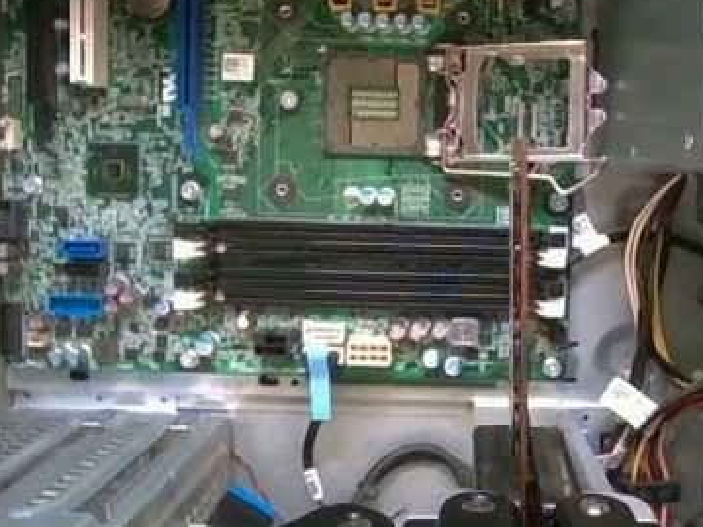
Point (257, 255) appears at a camera distance of 13in.
Seen from the camera, the green motherboard at (304, 98) lies at a depth of 13in.
The actual distance between point (369, 91) and point (155, 120) is close to 4in.
